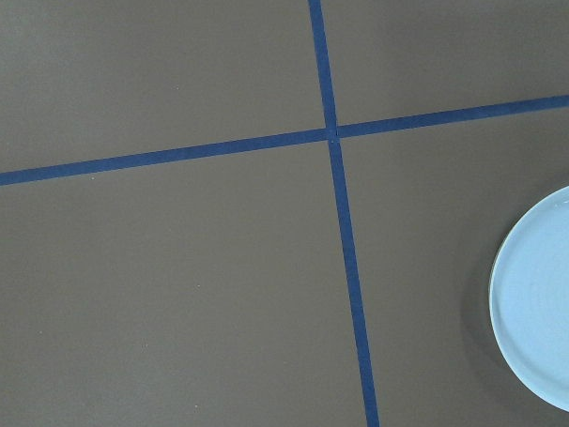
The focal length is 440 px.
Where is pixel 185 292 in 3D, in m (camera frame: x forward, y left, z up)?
(0.361, 0.081, -0.065)

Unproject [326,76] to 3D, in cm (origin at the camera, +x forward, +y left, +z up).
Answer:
(36.3, -3.4, 11.2)

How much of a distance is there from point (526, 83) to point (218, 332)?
1.063ft

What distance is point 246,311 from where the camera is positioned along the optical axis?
36.1 cm

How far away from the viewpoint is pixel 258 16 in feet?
1.194

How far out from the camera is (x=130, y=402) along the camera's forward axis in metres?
0.360

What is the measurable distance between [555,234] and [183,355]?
1.044 ft

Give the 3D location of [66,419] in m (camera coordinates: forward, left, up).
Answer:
(0.360, 0.179, -0.169)

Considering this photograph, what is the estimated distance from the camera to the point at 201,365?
1.182ft

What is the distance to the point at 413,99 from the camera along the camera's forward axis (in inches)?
14.29

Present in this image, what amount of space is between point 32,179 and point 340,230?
0.256 m

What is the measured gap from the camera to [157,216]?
0.362 metres

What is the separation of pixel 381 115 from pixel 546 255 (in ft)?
0.577

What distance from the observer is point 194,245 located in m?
0.362

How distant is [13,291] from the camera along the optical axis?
361mm

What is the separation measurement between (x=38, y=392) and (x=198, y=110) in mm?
267

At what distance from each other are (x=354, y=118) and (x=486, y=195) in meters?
0.125

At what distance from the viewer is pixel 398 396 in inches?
14.17
